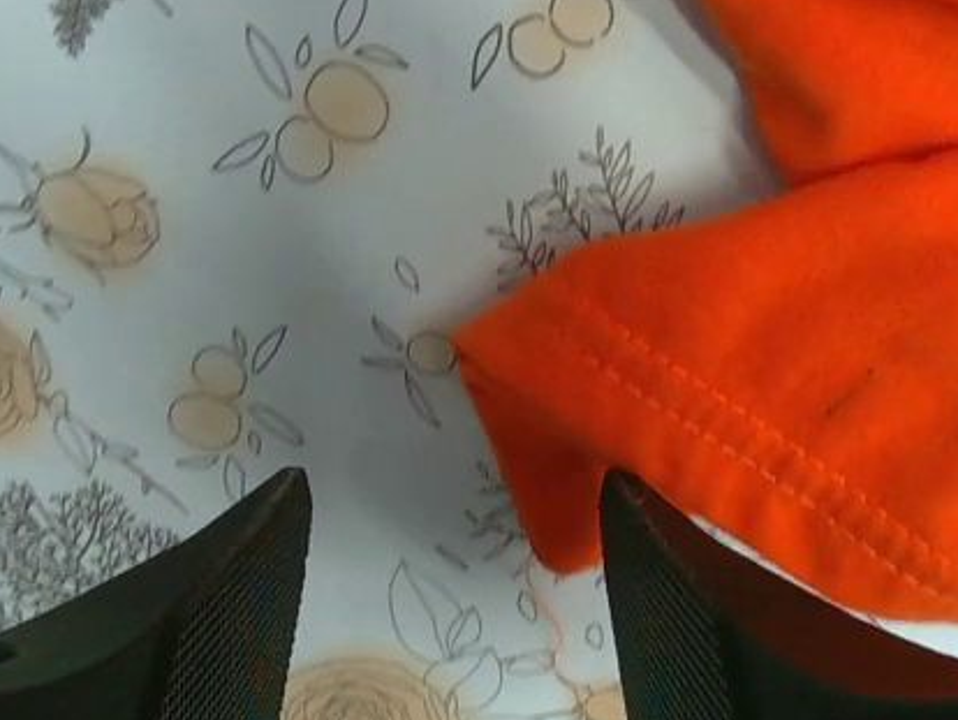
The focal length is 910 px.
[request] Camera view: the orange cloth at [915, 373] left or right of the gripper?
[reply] right
